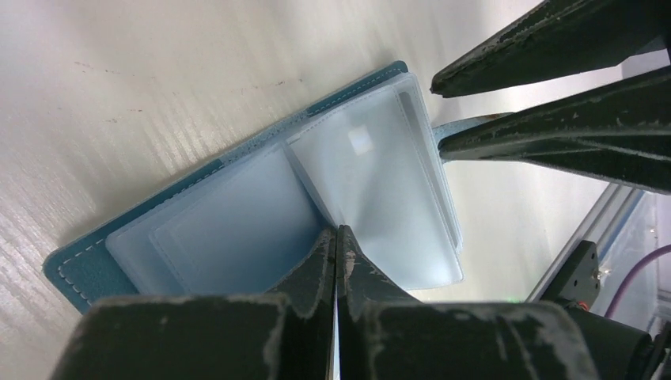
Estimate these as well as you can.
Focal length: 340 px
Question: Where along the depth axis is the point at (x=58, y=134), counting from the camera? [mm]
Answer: 99 millimetres.

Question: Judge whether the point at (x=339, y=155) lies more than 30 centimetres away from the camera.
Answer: Nope.

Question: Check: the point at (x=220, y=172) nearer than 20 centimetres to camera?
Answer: Yep.

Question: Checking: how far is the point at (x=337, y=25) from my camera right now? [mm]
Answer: 148 millimetres.

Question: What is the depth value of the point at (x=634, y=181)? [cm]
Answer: 11.7 centimetres.

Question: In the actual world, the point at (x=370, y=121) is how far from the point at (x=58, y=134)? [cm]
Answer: 10.4 centimetres.

